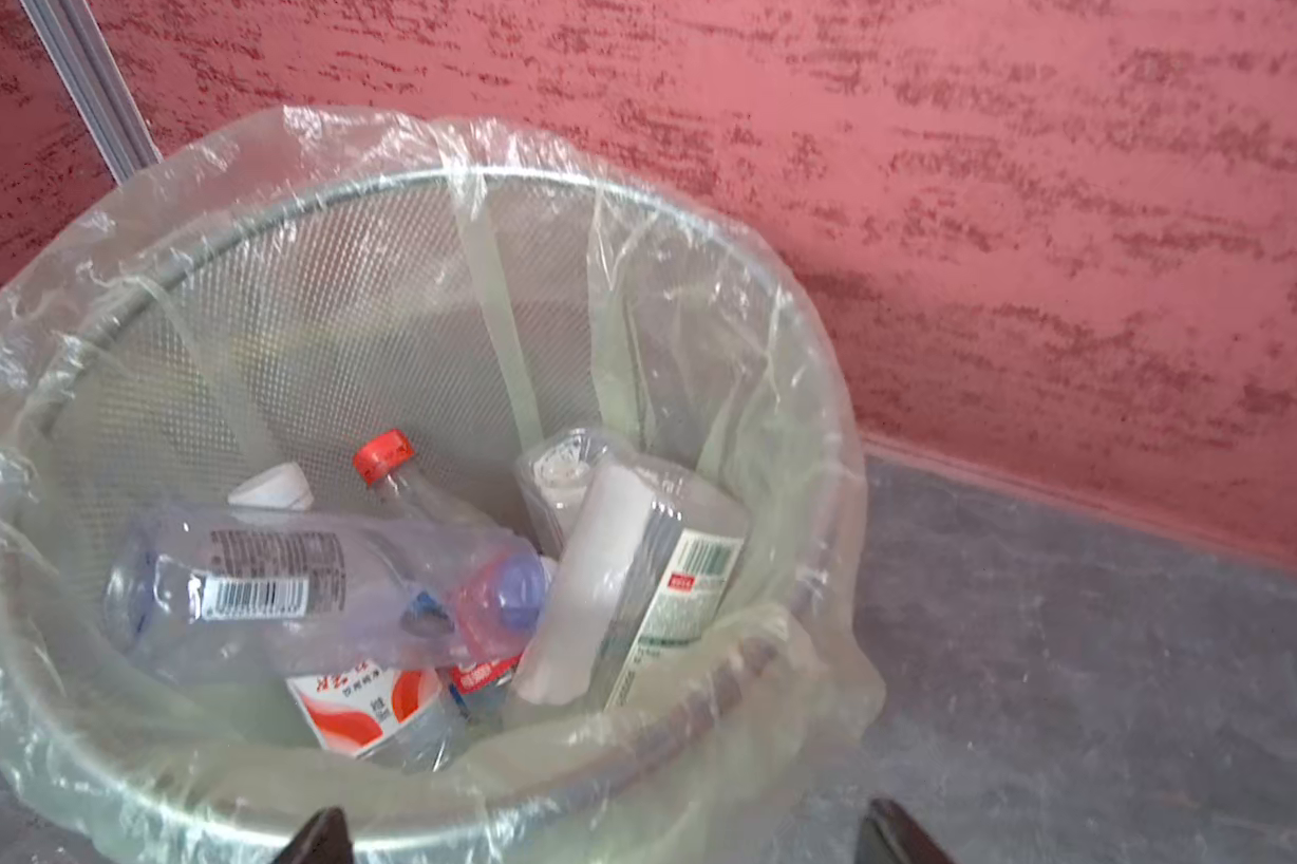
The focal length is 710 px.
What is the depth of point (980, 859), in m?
0.396
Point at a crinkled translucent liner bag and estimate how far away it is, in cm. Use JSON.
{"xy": [344, 277], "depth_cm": 32.7}
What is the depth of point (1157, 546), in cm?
51.6
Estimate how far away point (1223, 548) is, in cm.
51.4
